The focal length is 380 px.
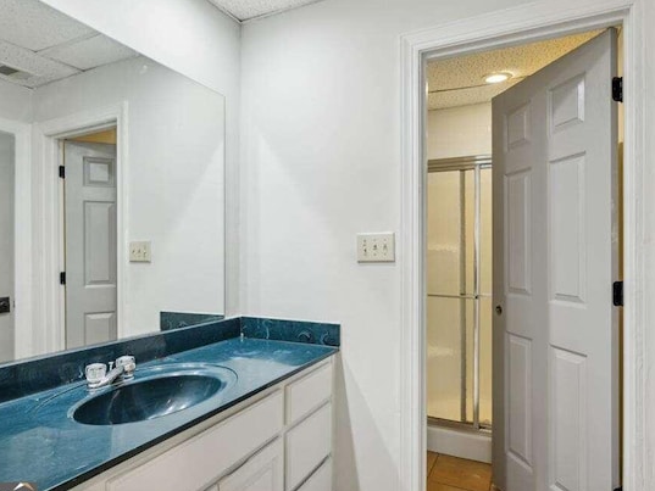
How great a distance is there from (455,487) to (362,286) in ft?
4.35

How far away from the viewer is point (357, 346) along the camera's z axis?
169 cm

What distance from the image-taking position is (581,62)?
58.6 inches

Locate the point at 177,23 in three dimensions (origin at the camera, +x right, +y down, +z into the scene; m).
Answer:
(-0.63, -0.94, 1.68)

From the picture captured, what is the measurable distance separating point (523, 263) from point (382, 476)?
3.79 ft

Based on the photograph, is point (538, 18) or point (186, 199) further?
point (186, 199)

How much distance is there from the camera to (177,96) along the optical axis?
171 cm

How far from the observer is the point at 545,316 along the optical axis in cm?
166

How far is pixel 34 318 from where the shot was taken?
124 centimetres

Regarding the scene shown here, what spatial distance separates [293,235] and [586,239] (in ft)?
4.09

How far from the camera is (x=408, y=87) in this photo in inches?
62.2

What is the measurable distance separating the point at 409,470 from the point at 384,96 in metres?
1.57

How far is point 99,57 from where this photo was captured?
1.42 metres

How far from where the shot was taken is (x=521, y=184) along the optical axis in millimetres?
1805

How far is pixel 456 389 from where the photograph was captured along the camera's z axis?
2.57m

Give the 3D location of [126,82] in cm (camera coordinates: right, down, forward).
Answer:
(-75, -62, 150)

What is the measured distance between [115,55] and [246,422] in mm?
1371

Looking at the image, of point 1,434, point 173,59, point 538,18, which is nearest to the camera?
point 1,434

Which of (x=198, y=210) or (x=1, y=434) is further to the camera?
(x=198, y=210)

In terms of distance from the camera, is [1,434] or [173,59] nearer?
[1,434]

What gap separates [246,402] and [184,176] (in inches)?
41.4

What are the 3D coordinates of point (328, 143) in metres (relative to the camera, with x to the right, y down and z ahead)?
(0.01, -0.47, 1.76)

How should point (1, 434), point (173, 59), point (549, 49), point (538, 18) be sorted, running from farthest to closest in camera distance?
point (549, 49) > point (173, 59) > point (538, 18) > point (1, 434)
